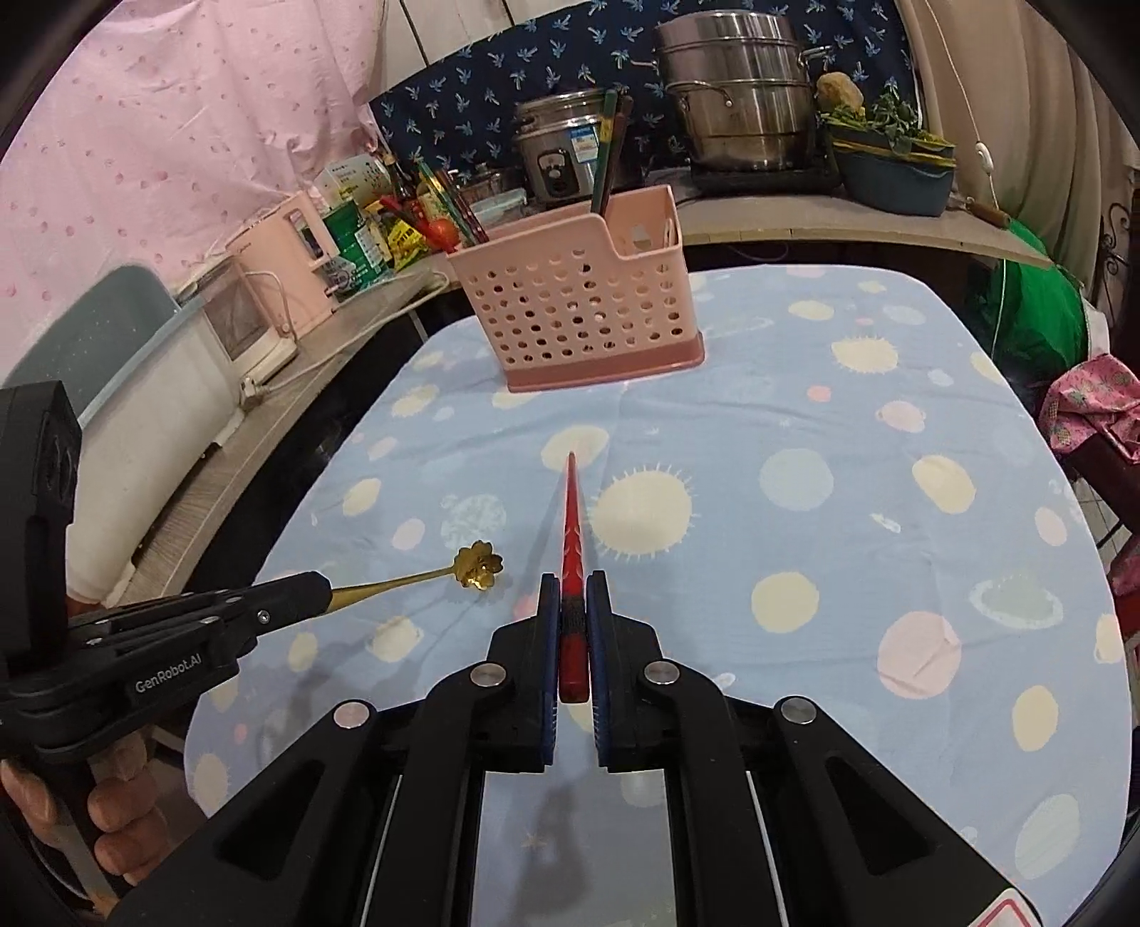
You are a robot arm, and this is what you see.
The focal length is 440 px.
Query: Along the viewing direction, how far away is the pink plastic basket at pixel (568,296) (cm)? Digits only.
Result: 32.6
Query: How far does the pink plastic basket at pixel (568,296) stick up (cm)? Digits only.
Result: 14.1
